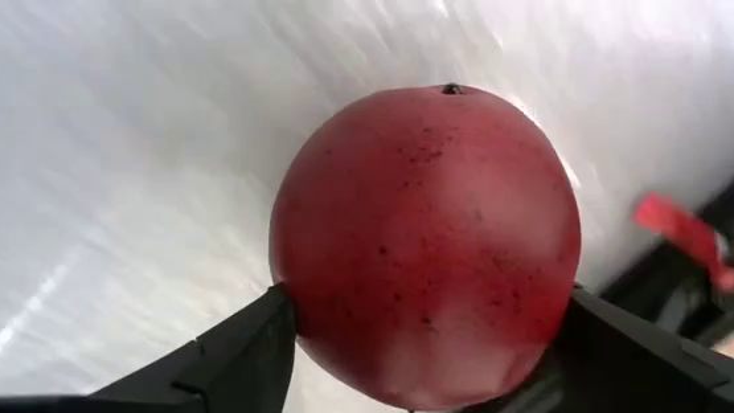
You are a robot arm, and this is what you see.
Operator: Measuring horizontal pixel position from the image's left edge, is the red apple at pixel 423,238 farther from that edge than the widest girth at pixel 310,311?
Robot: yes
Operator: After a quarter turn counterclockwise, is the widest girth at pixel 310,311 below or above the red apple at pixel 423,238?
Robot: below
